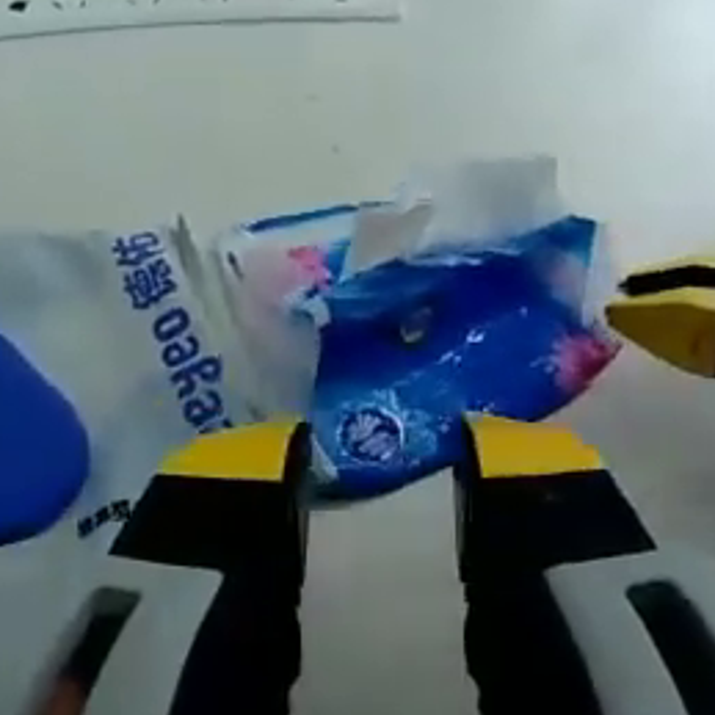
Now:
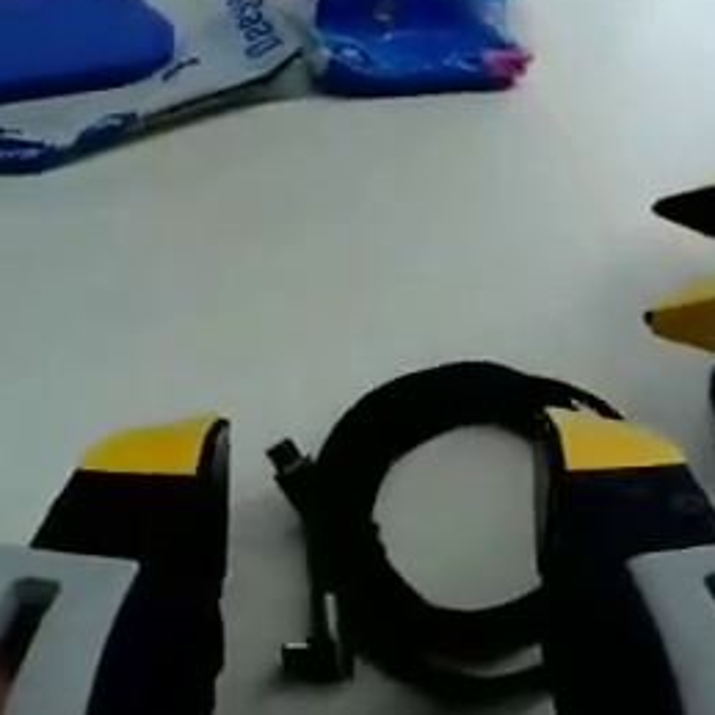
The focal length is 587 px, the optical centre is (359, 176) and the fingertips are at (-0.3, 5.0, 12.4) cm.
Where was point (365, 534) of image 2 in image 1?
out of view
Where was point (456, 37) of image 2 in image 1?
[521, 325]
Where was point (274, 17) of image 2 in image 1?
[238, 380]
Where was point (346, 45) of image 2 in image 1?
[360, 414]
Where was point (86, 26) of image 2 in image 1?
out of view
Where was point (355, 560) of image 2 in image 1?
out of view
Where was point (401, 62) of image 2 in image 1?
[442, 417]
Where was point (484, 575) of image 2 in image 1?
out of view
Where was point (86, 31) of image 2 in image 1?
out of view
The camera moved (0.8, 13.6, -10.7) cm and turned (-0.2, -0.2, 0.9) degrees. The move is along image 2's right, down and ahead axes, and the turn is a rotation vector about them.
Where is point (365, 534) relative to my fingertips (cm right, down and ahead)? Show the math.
In image 1: out of view, so can't triangulate
Depth ≈ 13.1 cm
Right of the camera ≈ 0.2 cm
Down from the camera ≈ 9.2 cm
Offset = (right, down, depth) - fingertips = (0.2, 9.2, 13.1) - (-0.3, 5.0, 12.4) = (0.5, 4.2, 0.7) cm
Between the fingers? no
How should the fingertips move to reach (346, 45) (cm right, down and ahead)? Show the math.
In image 1: (360, 414)
Lens distortion: small
Without the rotation = (360, 414) rotated by (0.2, 0.2, -0.9) degrees = (366, 412)
Disparity in y = 412 - 45 = 367 px
Pixels from centre = 412 - 176 = 236 px
Depth = (focal length × move down - pixels from centre × move ahead) / disparity = (587 × 13.6 - 236 × (-10.7)) / 367 = (7983.2 - (-2525.2)) / 367 = 10508.4 / 367 = 28.6 cm
Right of the camera = (x - centre x) × depth / focal length = (346 - 359) × 28.6 / 587 = -0.6 cm
Down from the camera = (y - centre y) × depth / focal length = (45 - 176) × 28.6 / 587 = -6.4 cm
Offset = (right, down, depth) - fingertips = (-0.6, -6.4, 28.6) - (-0.3, 5.0, 12.4) = (-0.3, -11.4, 16.2) cm
Between the fingers? no
